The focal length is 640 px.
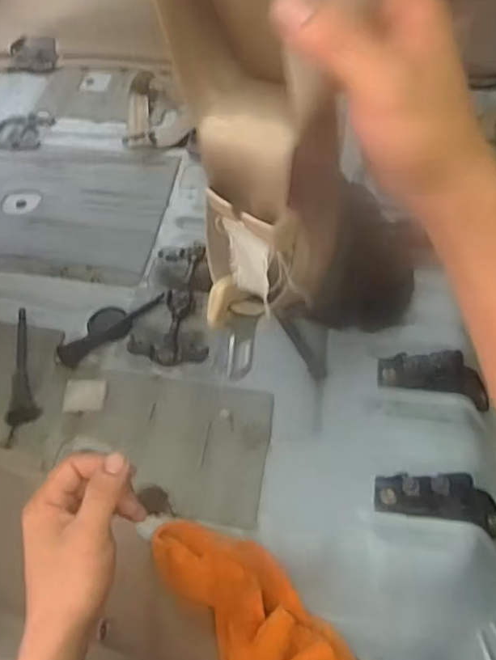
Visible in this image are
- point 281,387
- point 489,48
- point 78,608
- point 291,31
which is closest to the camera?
point 291,31

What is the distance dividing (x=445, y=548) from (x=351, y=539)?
0.12 metres

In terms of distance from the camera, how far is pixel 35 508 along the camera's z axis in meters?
0.42

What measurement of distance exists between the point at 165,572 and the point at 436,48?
692mm

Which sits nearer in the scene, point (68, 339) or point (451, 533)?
point (451, 533)

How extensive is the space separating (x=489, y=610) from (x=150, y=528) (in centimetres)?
45.3

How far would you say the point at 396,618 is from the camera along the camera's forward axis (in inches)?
32.69

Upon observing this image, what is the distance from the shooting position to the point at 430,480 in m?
0.81

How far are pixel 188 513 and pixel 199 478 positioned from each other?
54 mm

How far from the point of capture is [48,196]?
1.22 m

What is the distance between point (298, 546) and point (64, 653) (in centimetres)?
48.1

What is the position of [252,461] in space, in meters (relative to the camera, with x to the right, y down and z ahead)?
(0.006, 0.183, 0.899)

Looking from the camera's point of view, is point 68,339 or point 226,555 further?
point 68,339

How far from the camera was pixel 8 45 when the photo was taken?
1.54 metres

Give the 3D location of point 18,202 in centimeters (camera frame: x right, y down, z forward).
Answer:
(-44.4, -24.6, 121.4)

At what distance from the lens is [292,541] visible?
83.9cm

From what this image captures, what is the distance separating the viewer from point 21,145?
4.296ft

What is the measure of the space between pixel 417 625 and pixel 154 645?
33.2 cm

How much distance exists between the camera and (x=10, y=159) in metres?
1.29

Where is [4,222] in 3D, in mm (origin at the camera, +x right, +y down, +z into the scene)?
(-460, -202, 1188)

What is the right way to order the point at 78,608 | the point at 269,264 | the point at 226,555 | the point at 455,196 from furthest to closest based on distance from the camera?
the point at 226,555 → the point at 78,608 → the point at 269,264 → the point at 455,196

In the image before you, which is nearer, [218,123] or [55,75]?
[218,123]

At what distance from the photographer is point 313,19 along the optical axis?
10.39 inches
